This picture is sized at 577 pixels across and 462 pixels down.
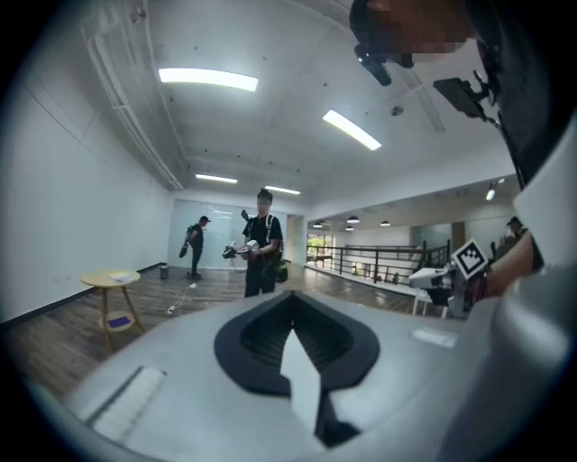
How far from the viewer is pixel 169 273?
2732 mm

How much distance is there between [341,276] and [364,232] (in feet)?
6.524

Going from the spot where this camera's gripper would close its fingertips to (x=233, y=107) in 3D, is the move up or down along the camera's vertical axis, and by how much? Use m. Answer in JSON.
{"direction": "up", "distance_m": 2.417}

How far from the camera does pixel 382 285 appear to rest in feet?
9.043

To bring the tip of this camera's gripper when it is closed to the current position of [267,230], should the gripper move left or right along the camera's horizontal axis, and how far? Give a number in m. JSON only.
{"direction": "left", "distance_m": 0.238}

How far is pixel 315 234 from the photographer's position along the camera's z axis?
18.199ft

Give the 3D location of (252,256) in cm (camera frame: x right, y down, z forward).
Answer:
(-32.2, 25.2, 115.7)

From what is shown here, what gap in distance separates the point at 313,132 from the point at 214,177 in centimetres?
282.1

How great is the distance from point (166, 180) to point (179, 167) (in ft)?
2.026

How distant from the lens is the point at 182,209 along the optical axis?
3.842 m

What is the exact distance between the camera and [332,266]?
4713mm

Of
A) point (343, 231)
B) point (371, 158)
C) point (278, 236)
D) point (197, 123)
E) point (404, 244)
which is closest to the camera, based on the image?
point (278, 236)

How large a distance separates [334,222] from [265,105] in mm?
4332

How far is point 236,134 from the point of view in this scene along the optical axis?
111.40 inches

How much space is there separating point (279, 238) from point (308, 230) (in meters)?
4.433

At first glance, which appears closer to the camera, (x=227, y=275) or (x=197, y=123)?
(x=197, y=123)

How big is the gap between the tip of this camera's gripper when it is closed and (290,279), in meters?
3.851

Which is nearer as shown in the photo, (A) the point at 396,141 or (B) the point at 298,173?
(A) the point at 396,141

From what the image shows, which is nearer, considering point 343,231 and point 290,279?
point 290,279

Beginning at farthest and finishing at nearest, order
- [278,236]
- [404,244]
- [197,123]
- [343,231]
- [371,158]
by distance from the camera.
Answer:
1. [343,231]
2. [404,244]
3. [371,158]
4. [197,123]
5. [278,236]

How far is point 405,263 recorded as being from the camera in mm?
2886

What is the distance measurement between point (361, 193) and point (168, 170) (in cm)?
504.9

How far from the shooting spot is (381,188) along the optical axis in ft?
9.560

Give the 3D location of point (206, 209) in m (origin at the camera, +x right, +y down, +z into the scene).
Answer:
(-2.800, -0.614, 4.188)

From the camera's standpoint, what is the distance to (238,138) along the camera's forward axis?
2962 mm

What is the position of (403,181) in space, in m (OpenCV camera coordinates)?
(2.519, -1.023, 2.429)

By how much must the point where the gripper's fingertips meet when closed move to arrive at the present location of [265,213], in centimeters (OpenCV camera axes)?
(-27.5, -21.4, 137.5)
